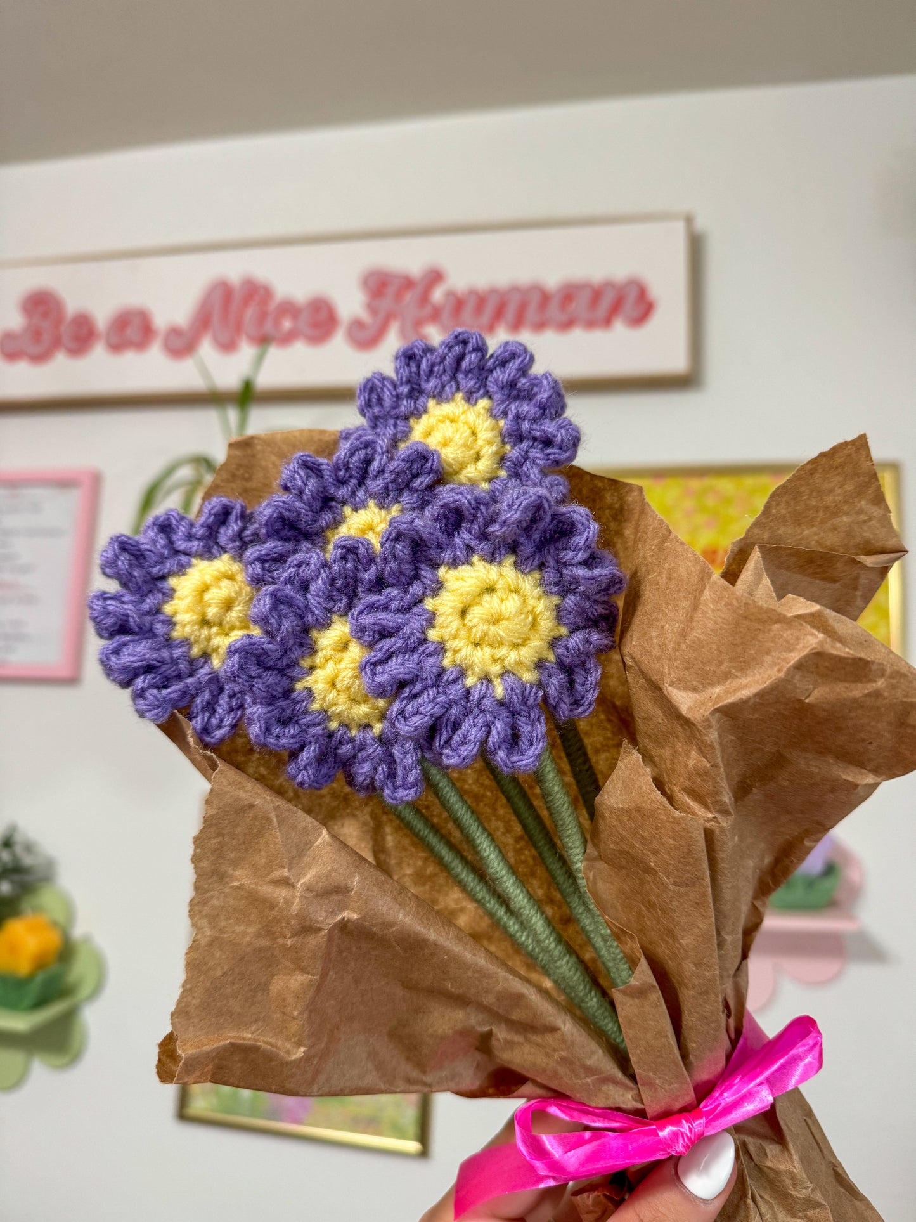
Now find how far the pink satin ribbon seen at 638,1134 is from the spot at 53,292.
Close to 98.3 cm.
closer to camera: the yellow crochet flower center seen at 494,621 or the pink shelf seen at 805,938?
It's the yellow crochet flower center.
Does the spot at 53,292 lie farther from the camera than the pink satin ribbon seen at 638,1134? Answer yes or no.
Yes
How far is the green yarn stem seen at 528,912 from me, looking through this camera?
That's 34.6 cm.
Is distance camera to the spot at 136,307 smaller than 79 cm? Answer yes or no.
No
